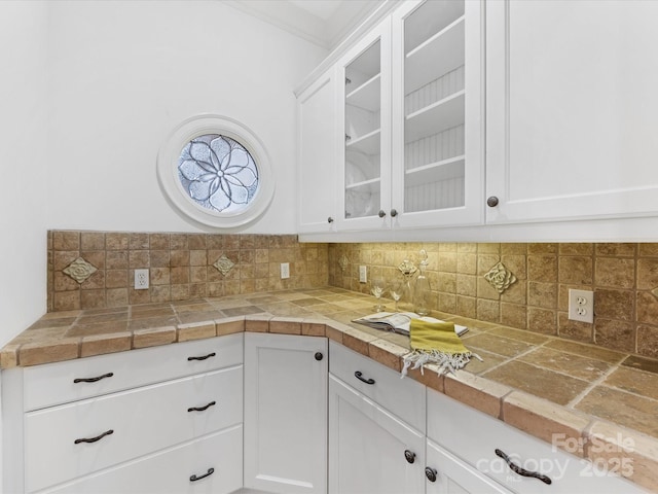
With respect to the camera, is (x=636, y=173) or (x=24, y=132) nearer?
(x=636, y=173)

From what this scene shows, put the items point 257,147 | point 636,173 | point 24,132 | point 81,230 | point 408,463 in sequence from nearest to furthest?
point 636,173, point 408,463, point 24,132, point 81,230, point 257,147

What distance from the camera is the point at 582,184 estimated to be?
2.58ft

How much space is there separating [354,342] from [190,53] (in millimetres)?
1887

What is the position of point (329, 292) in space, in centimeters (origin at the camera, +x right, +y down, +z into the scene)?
(0, 31, 198)

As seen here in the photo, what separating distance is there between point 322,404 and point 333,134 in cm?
141

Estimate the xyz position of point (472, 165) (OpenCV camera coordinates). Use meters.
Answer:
(0.50, -0.29, 1.02)

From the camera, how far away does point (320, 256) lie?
2.23 m

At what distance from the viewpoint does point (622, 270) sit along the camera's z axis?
948 millimetres

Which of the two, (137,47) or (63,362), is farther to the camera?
(137,47)

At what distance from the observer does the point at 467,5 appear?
3.36 feet

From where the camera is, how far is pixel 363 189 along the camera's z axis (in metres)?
1.53

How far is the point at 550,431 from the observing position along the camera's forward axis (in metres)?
0.59

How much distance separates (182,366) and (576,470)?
1246 mm

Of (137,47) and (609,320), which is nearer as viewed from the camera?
(609,320)

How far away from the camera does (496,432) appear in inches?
27.2

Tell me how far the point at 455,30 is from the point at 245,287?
168cm

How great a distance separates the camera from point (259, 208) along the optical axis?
1943 millimetres

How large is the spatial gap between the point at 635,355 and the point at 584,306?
0.18 metres

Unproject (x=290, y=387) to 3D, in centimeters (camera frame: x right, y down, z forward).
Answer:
(-17, 63, 132)

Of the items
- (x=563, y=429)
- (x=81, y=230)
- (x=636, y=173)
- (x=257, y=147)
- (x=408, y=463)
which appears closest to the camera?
(x=563, y=429)

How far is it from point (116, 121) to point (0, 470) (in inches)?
59.2

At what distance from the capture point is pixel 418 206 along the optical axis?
4.07 ft
